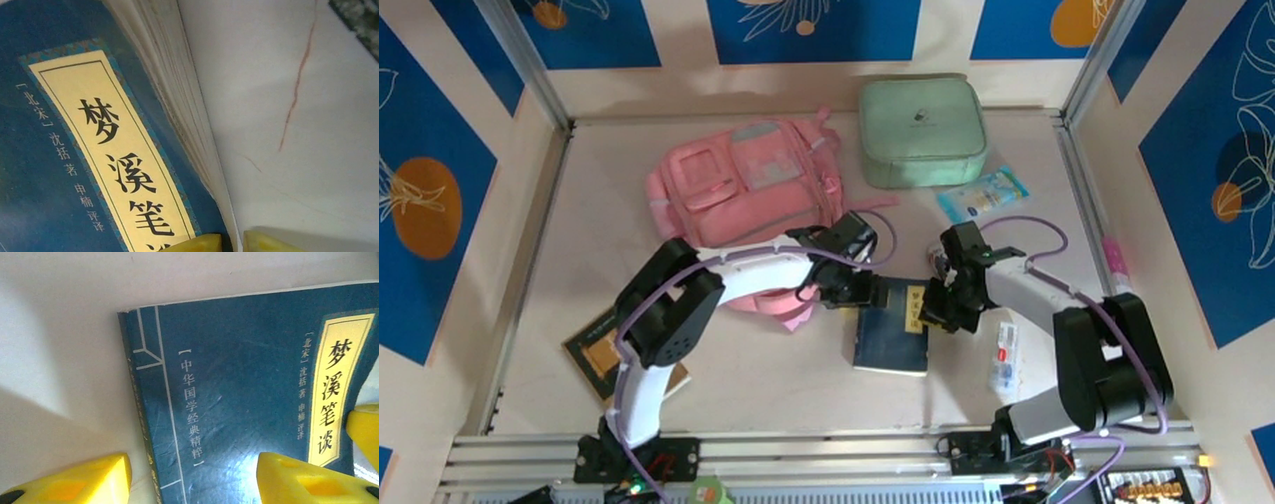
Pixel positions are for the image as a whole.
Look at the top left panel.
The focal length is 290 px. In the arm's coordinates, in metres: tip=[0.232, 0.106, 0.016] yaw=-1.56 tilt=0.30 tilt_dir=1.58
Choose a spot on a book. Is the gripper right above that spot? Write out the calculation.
Book: at (106, 159)
Spot straight below the gripper: (232, 245)
Offset right in the image ≈ -0.038 m
Offset up in the image ≈ 0.030 m
Image right, in the arm's axes = (cos(yaw), sin(yaw)) = (cos(-1.56), sin(-1.56)) = (0.011, -1.000)
Image up, in the arm's axes = (-sin(yaw), cos(yaw)) = (1.000, 0.011)
Move = offset right × image right + offset up × image up = -0.038 × (0.011, -1.000) + 0.030 × (1.000, 0.011) = (0.030, 0.038) m
Goal = tip + move = (0.232, 0.106) + (0.030, 0.038) = (0.262, 0.144) m
Distance to move = √(0.030² + 0.038²) = 0.048 m
Lined up (within 0.02 m)? 0.048 ≥ 0.02, so no
